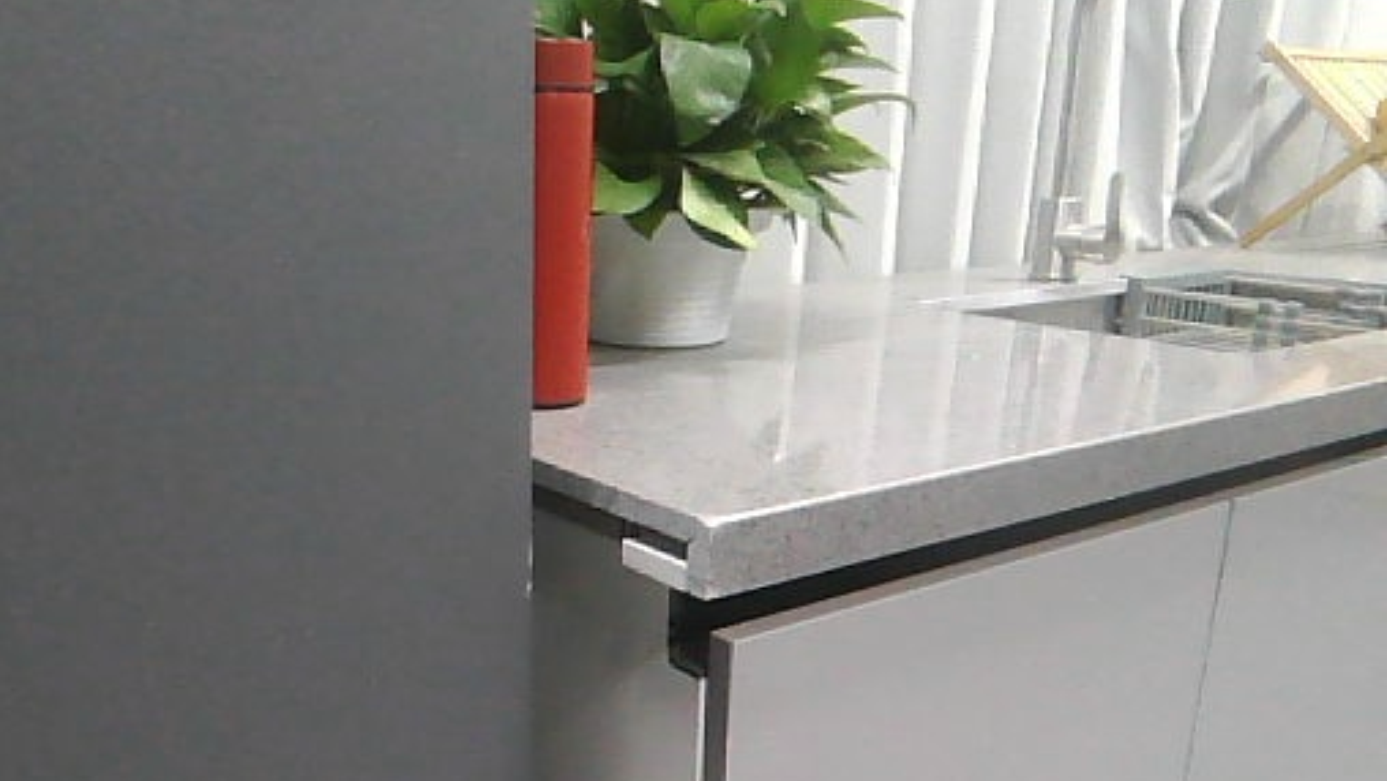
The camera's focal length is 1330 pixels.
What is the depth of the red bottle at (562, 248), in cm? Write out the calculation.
Real size ≈ 23.1 cm
Edges: (561, 405), (565, 39)
Size in pixels = √((565 − 561)² + (405 − 39)²) = 366 px
Distance = focal length × real size ÷ size in pixels = 1330 × 23.1 ÷ 366 = 83.9 cm
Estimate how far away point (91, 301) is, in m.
0.388
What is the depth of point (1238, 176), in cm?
210.0
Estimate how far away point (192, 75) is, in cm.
39.0
